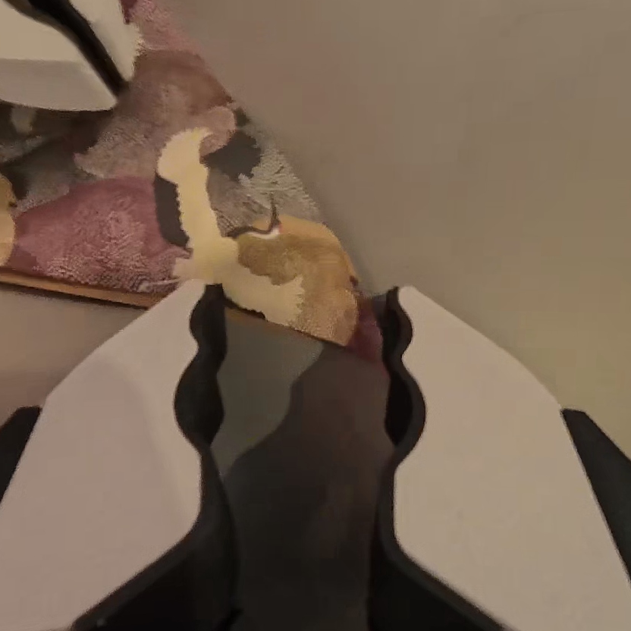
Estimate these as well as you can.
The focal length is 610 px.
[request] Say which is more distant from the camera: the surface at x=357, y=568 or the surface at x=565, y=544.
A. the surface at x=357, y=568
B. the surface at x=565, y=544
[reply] A
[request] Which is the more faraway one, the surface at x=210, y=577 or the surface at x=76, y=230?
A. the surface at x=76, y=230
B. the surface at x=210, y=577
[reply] A
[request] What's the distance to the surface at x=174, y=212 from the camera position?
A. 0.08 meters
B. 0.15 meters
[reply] B
